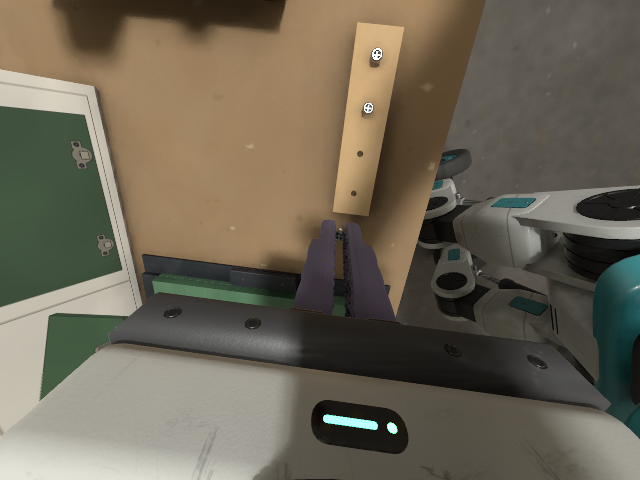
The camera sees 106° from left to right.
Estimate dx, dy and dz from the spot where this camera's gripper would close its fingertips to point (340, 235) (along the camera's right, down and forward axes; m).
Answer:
(0.001, 0.001, -0.004)

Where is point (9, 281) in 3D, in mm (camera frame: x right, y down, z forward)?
(-282, 38, 219)

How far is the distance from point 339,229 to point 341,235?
0.43 inches

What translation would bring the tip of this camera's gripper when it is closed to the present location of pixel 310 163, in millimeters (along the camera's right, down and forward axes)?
(-26, -72, 36)

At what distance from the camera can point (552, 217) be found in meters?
0.387

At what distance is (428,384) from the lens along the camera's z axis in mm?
61

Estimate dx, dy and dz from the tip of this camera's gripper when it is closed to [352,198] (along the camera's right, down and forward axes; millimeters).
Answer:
(15, -35, 27)

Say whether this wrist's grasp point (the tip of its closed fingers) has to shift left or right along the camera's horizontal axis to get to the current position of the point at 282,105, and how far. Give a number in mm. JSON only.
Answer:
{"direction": "left", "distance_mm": 52}

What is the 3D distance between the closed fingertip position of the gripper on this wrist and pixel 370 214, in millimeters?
68

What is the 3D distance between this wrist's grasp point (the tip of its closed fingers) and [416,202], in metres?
0.101

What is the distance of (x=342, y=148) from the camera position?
0.714 feet

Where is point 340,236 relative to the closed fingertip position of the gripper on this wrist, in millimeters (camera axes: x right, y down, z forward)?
(1, 2, -3)

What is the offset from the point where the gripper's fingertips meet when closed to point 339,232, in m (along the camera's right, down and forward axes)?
(0.000, -0.001, -0.007)

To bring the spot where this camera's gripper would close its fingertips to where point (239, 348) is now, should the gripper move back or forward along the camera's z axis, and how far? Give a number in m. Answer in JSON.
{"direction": "back", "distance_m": 0.145}

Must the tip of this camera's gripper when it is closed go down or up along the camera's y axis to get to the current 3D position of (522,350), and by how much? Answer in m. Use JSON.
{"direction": "down", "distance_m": 0.038}

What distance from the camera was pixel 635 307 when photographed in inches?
11.42

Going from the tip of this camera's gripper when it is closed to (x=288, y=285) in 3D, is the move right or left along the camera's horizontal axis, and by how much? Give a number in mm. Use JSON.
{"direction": "left", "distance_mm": 54}

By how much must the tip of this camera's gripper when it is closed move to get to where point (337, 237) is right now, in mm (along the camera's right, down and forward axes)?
(-2, 3, -4)
